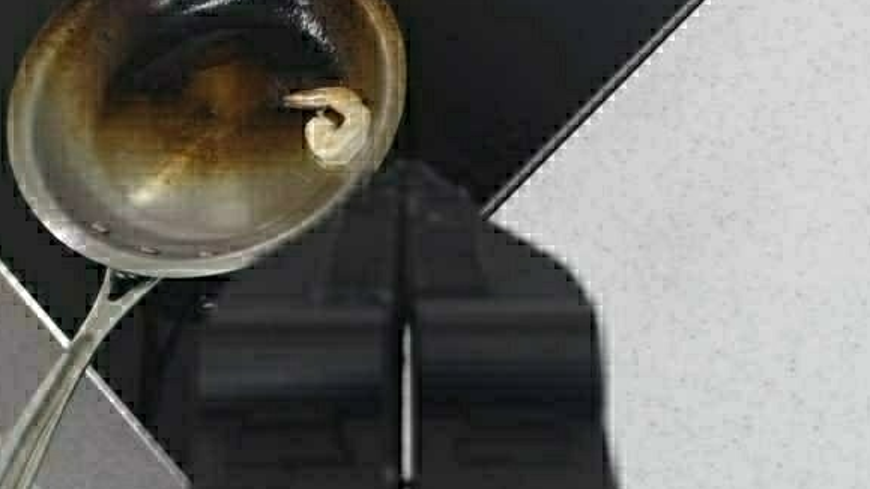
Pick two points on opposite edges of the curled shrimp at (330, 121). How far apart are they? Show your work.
True size ~ 3.5 cm
Edge pixels: (305, 136), (363, 103)
Apparent size = sqrt((363 - 305)**2 + (136 - 103)**2) = 67 px
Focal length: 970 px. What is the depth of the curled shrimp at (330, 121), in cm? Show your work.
Depth = focal length * true size / apparent size = 970 * 3.5 / 67 = 50.7 cm
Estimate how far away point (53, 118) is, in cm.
49.0
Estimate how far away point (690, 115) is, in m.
0.504
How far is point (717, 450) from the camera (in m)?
0.429
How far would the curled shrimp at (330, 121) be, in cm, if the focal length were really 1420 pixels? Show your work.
Depth = focal length * true size / apparent size = 1420 * 3.5 / 67 = 74.2 cm
